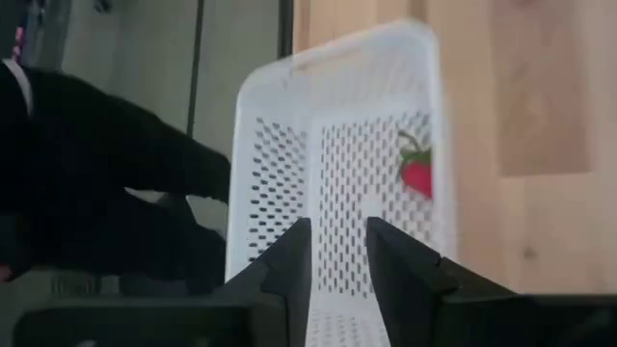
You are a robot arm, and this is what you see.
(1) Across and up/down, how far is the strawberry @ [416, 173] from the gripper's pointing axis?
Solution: Aligning the claw with the strawberry @ [416, 173] in the gripper frame takes 6.9 cm to the right and 2.5 cm down.
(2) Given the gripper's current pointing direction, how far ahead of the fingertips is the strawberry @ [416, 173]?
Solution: The approach-axis offset between the TCP and the strawberry @ [416, 173] is 12.2 cm.
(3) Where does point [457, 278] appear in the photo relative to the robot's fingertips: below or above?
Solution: Point [457, 278] appears below the robot's fingertips in the photo.
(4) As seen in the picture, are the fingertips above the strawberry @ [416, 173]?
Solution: No.
